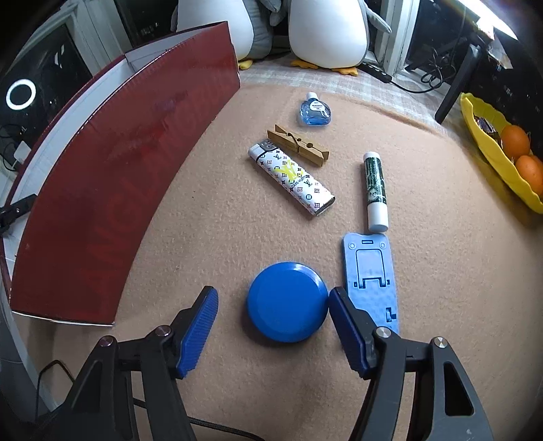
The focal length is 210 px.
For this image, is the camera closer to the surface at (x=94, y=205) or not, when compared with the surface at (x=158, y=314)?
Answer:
Yes.
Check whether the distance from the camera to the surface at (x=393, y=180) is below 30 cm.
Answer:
Yes.
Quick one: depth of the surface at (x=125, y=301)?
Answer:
13.7 cm.
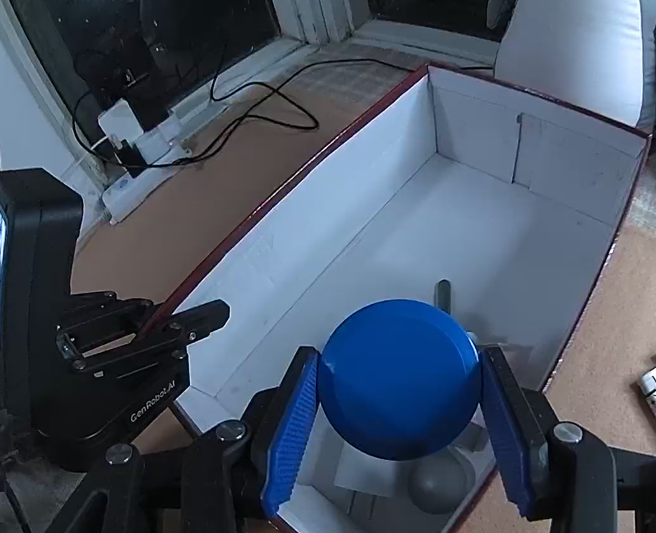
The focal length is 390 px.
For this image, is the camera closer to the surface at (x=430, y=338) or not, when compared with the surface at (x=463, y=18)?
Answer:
Yes.
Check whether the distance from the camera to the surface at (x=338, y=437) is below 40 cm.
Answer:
Yes.
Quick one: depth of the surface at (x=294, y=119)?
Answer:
46.3 cm.
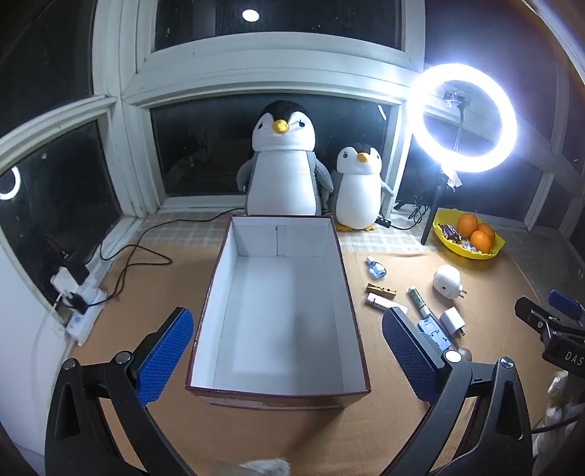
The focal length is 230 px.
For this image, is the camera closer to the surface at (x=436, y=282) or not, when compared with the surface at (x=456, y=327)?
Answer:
No.
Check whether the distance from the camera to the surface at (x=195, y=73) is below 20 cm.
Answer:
No.
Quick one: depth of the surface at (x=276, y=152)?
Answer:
42.9 cm.
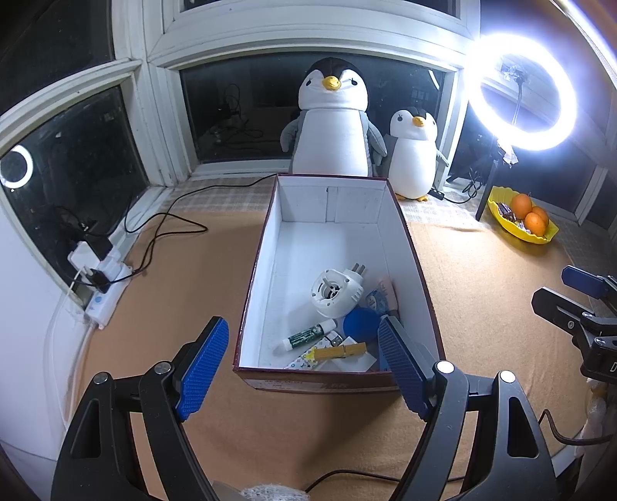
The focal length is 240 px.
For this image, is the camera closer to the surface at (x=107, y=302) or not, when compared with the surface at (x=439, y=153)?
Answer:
Yes.
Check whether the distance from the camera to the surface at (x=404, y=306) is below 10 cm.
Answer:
No.
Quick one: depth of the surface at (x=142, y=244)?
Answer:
41.7 cm.
